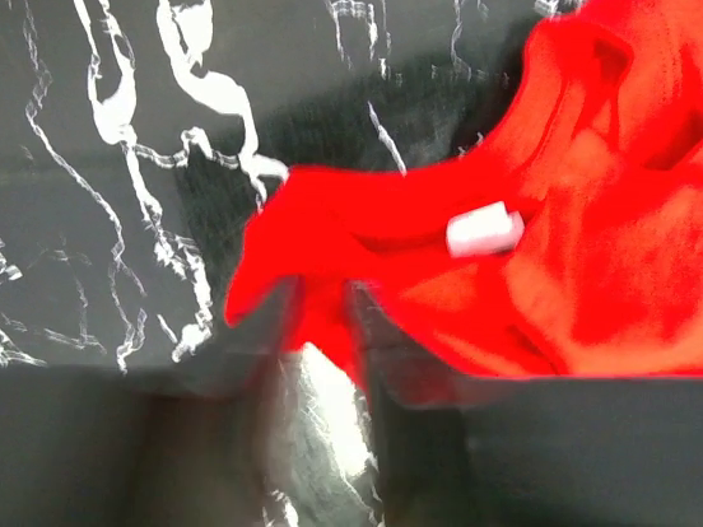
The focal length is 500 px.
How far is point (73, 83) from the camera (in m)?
0.203
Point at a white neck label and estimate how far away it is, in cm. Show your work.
Pixel: (485, 229)
Opposite edges: (476, 209), (491, 253)
Span in the image = sqrt((491 - 476)^2 + (253 - 209)^2) = 46 px
Actual span ≈ 1.6 cm
Distance from the camera = focal length * actual span / span in the image = 500 * 1.6 / 46 = 17.4 cm
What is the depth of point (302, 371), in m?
0.211
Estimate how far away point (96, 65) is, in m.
0.201
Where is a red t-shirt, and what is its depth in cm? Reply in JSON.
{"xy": [581, 259], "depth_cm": 16.0}
